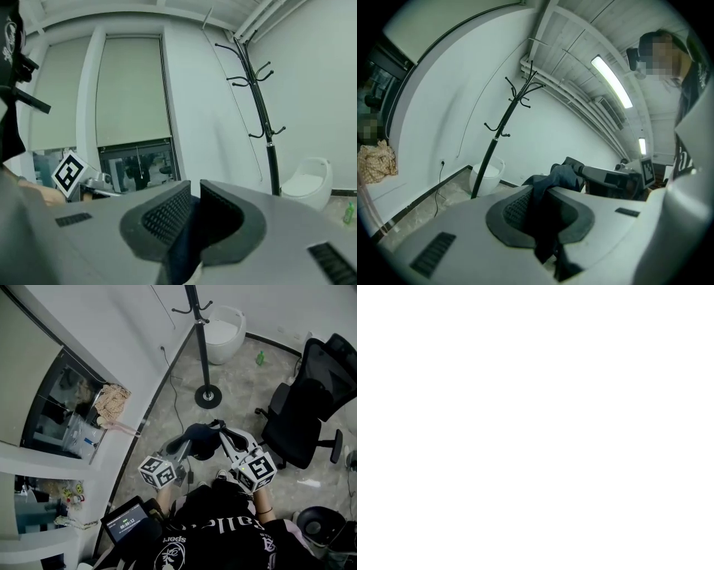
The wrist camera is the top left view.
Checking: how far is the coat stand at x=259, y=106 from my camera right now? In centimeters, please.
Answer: 53.6 cm
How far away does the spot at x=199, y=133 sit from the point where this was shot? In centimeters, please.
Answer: 106.4 cm
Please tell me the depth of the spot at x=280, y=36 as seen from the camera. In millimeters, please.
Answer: 791 mm
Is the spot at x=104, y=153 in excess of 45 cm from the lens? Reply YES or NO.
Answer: YES
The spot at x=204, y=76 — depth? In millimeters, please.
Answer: 1122 mm
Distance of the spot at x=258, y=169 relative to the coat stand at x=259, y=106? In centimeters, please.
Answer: 105.4 cm
